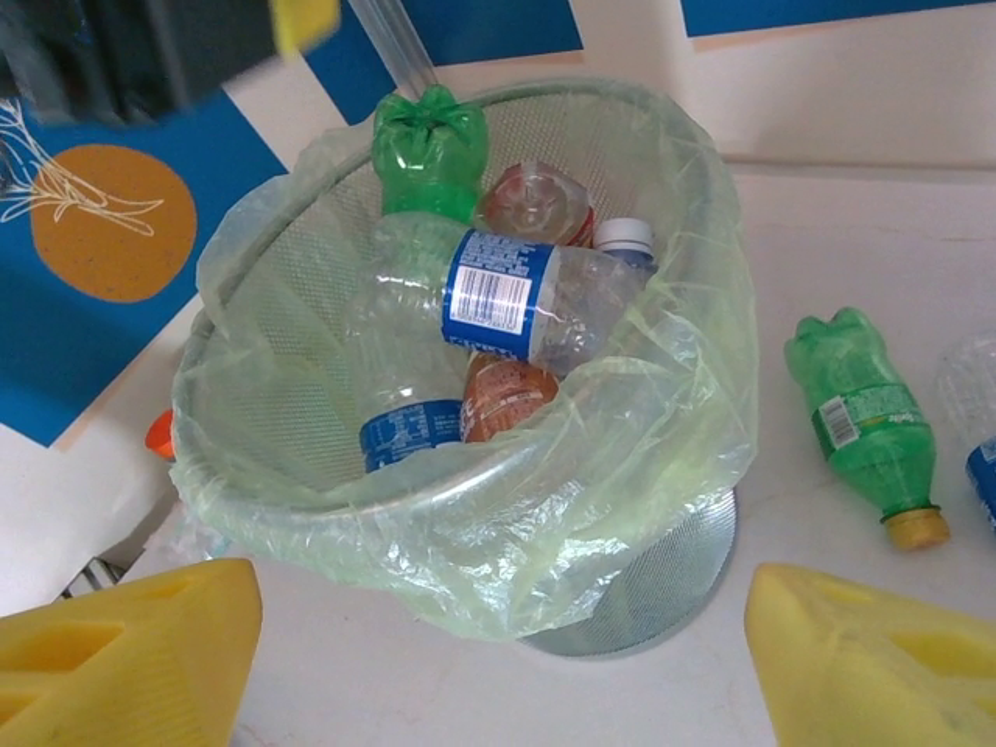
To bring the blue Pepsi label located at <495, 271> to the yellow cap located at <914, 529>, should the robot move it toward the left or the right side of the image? right
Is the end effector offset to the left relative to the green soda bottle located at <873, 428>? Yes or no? Yes.
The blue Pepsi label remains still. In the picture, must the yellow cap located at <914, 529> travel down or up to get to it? up
